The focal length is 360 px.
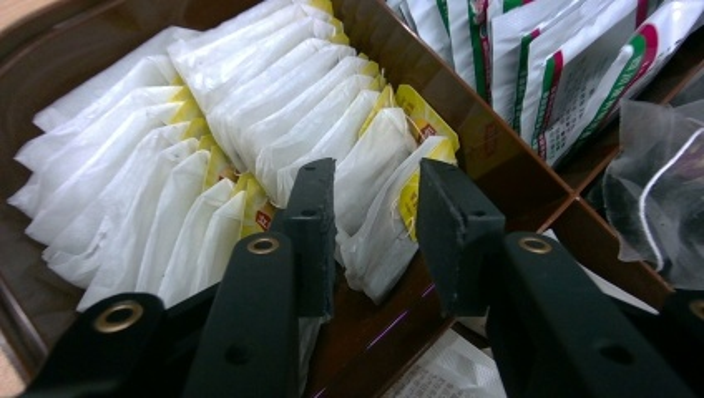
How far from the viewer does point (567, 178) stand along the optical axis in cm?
11.7

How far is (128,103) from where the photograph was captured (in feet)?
0.361

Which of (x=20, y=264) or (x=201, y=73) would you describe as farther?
(x=201, y=73)

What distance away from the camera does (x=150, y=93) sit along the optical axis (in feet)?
0.372

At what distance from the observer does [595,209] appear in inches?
4.07

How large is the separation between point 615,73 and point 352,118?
76 millimetres

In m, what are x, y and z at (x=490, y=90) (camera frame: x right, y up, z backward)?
(0.046, 0.036, -0.119)

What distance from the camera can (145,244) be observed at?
10.0cm

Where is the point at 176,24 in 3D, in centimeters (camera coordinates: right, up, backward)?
(-5.7, 5.8, -11.7)

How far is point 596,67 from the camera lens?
0.123m

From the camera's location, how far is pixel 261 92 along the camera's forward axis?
0.378ft

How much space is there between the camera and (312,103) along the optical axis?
0.117 meters

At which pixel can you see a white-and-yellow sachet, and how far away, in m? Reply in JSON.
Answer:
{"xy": [391, 178], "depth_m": 0.122}

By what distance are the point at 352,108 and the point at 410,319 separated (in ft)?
0.225

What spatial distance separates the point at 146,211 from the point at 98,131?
0.095ft
